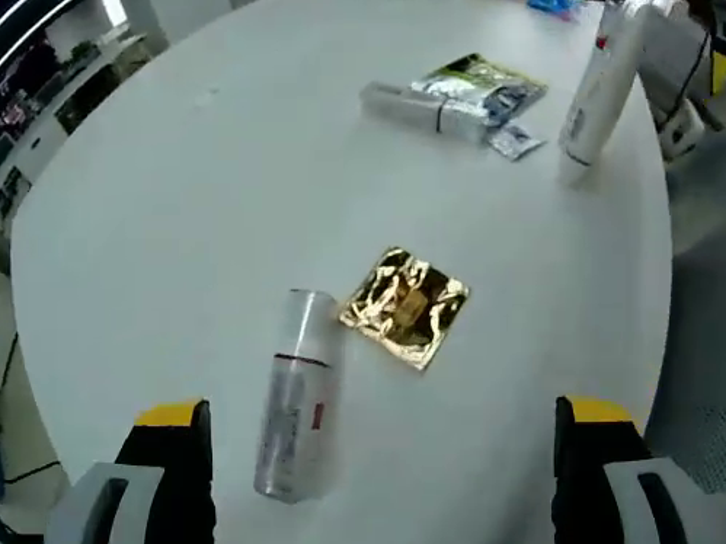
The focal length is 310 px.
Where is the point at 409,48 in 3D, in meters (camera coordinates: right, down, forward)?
(0.064, -0.322, 0.356)

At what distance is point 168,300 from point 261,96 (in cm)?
27.2

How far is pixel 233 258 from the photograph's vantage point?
22.6 centimetres

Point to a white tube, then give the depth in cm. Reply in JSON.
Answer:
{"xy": [597, 82], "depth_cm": 13.2}

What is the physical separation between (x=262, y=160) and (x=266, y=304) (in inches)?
5.83

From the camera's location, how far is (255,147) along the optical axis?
0.28 meters

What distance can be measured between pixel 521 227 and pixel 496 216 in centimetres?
2.1

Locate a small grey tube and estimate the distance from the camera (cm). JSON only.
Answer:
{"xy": [406, 105], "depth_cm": 25.1}

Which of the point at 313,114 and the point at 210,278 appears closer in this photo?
the point at 210,278

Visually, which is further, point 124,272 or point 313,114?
point 313,114

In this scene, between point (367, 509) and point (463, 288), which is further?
point (463, 288)

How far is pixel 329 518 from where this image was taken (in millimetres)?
140

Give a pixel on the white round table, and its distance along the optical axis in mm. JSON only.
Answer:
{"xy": [170, 205], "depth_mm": 265}

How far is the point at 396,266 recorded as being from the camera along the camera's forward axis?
0.21 meters

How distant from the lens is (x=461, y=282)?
0.20m

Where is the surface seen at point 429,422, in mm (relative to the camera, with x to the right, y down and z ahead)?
(38, 88, 162)

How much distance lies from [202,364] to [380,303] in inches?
5.24

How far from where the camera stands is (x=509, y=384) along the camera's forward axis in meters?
0.16

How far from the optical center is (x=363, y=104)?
0.27 metres

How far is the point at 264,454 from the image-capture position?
0.457 feet

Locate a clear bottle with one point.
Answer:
[293, 394]

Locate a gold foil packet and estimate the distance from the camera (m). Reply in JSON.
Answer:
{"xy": [406, 304], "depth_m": 0.195}
